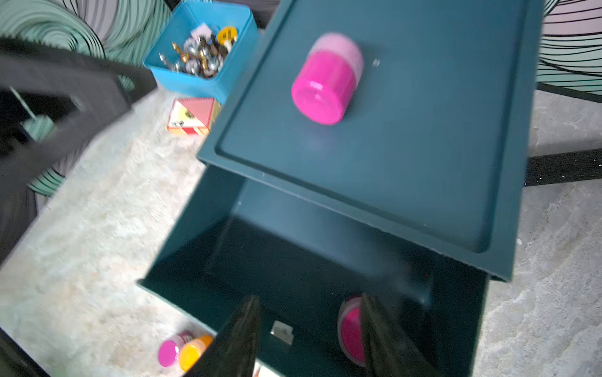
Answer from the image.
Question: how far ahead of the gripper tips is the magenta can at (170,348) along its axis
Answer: It's 4.0 inches.

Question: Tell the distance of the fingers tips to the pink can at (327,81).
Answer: 4.2 inches away.

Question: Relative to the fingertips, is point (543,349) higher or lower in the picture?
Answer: In the picture, point (543,349) appears lower than the fingertips.

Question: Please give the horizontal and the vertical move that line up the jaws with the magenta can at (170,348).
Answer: 7.3 inches to the left and 8.8 inches down, roughly.

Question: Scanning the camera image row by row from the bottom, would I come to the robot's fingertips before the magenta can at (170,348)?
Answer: No.

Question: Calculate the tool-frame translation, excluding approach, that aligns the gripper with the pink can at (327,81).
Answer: The alignment correction needed for the pink can at (327,81) in the gripper frame is 0.4 inches to the right and 3.3 inches up.

